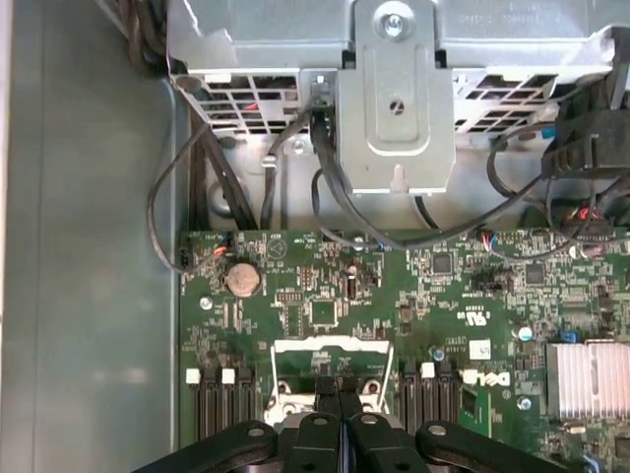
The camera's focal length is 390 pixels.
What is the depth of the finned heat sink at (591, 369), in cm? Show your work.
Physical size ≈ 4.2 cm
Endpoints: (591, 344), (593, 416)
Size in the image = √((593 - 591)² + (416 - 344)²) = 72 px
Distance = focal length × physical size / size in the image = 390 × 4.2 / 72 = 22.8 cm
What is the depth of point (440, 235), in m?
0.235
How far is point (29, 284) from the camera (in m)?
0.116
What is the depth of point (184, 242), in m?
0.241
